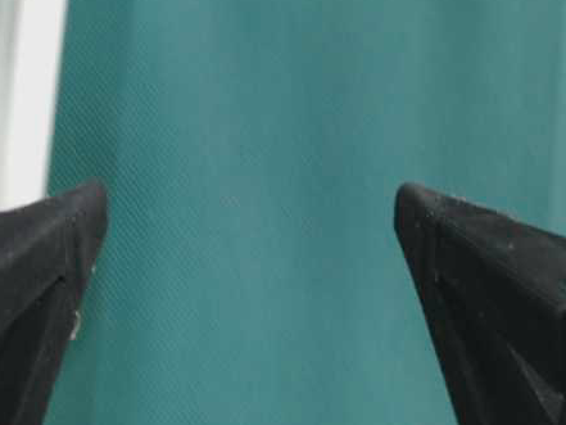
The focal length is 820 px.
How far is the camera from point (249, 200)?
0.24 metres

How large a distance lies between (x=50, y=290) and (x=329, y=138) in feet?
0.39

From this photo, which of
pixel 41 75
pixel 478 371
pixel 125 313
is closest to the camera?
pixel 478 371

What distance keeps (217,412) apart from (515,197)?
0.11 metres

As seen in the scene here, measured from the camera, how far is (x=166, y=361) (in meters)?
0.23

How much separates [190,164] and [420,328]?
8.1 centimetres

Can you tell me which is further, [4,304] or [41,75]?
[41,75]

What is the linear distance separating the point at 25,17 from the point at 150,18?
5.2 cm

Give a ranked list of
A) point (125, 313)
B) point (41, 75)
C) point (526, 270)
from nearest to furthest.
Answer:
point (526, 270)
point (41, 75)
point (125, 313)

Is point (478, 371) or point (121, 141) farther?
point (121, 141)

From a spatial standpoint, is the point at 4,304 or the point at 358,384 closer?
the point at 4,304

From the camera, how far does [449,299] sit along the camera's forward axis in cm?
14.3

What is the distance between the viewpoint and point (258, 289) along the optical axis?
235 mm

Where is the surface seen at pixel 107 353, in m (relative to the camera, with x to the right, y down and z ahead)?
(-0.049, 0.040, 0.229)

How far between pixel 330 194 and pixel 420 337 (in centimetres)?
4.8

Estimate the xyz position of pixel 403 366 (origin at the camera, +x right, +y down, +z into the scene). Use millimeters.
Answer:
(34, 44, 239)

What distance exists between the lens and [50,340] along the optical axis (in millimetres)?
137

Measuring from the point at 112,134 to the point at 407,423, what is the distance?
11.8cm

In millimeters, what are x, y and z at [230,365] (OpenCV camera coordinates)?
(-15, 43, 233)

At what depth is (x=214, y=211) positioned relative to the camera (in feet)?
0.77

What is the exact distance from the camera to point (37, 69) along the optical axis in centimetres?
19.0

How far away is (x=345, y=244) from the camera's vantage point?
23.9cm

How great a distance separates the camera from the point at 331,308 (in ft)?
0.78
